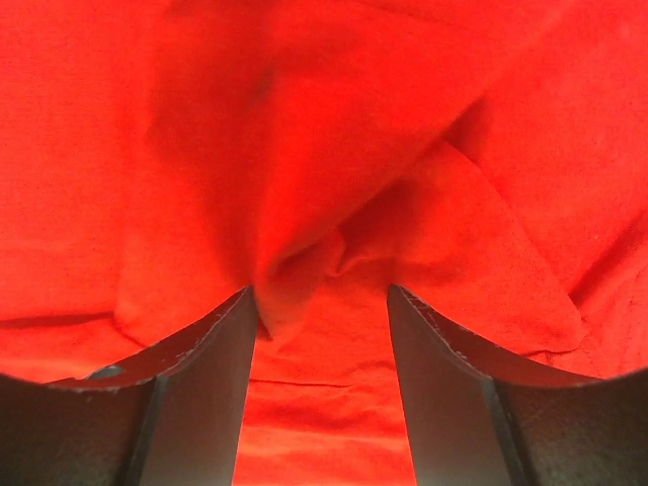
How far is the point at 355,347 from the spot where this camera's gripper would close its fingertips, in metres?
0.030

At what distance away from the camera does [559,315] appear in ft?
0.496

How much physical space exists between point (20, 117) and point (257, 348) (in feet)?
0.372

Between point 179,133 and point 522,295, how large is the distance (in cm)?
13.4

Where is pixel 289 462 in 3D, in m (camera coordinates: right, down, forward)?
(-0.019, 0.110, 0.202)

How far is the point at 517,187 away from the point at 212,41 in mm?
108

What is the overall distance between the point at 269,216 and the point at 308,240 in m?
0.015

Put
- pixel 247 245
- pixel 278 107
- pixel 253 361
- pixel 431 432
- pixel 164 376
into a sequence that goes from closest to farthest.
pixel 164 376 < pixel 431 432 < pixel 278 107 < pixel 247 245 < pixel 253 361

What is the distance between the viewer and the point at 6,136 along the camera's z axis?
127 millimetres

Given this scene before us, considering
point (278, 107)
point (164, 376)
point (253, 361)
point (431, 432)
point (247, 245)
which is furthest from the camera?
point (253, 361)

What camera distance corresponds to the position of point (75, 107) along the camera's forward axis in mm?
121

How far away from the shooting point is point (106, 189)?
135 millimetres

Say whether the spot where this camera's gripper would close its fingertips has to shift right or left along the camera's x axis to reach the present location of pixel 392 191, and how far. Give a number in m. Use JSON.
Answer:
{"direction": "right", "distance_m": 0.024}

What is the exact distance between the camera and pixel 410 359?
0.113 metres

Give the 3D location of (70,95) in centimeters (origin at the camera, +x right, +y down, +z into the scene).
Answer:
(-7.8, -4.7, 12.0)

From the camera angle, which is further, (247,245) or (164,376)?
(247,245)

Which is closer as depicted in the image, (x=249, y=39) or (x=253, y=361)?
(x=249, y=39)

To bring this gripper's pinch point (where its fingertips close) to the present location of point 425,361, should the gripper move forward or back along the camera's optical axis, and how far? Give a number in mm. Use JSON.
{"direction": "back", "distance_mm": 53}

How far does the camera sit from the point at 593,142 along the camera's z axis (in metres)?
0.124

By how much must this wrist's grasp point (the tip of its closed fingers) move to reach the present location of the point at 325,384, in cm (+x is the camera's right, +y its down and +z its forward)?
(0.2, 4.2, 2.3)

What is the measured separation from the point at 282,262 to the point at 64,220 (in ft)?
0.268

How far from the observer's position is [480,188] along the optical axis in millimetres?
132

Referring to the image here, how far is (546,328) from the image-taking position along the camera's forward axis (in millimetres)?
155

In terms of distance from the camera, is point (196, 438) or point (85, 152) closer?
point (196, 438)

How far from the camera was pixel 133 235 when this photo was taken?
141 millimetres

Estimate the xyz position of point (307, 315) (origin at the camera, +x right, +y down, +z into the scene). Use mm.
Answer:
(-7, 26, 155)

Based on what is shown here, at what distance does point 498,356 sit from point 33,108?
0.149 m
